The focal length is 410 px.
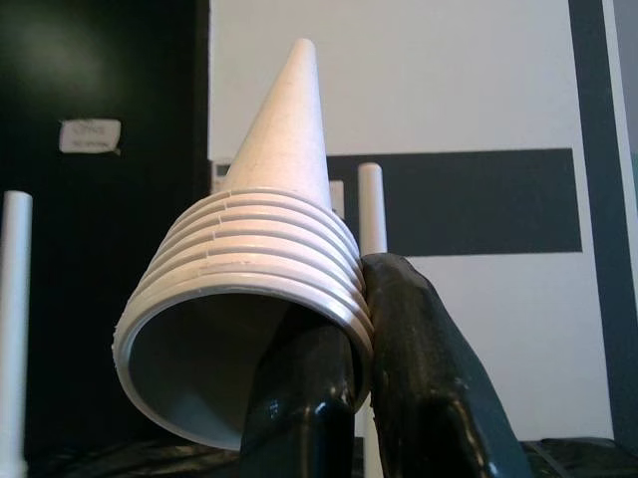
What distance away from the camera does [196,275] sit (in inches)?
2.53

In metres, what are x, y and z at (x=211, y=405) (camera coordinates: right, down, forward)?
(-0.023, 0.037, 0.086)

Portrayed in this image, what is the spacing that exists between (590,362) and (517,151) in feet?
1.52

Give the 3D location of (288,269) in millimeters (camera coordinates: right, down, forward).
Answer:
(-5, 6, 65)

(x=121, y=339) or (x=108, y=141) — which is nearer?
(x=121, y=339)

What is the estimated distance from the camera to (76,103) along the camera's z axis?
944 mm

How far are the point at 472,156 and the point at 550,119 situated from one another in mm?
202

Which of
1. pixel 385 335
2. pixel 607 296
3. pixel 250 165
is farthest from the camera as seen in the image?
pixel 607 296

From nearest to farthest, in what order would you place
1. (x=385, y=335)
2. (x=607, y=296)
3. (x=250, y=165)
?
(x=385, y=335), (x=250, y=165), (x=607, y=296)

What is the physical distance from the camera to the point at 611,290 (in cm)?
83.6

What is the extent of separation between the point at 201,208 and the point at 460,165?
0.86 metres

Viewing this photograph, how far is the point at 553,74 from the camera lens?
0.89 meters

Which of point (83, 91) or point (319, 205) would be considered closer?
point (319, 205)

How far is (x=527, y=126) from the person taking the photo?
87.8cm

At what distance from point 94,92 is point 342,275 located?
1.08 metres

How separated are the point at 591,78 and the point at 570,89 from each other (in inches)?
2.08

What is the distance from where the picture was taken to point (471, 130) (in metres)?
0.88

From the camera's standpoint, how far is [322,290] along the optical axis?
6.7 cm

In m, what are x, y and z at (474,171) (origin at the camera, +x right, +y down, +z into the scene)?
(0.333, -0.137, 0.861)

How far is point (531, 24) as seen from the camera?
35.79 inches

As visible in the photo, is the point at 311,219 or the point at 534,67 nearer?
the point at 311,219

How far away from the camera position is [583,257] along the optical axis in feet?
2.75

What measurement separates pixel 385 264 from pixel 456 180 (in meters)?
0.84
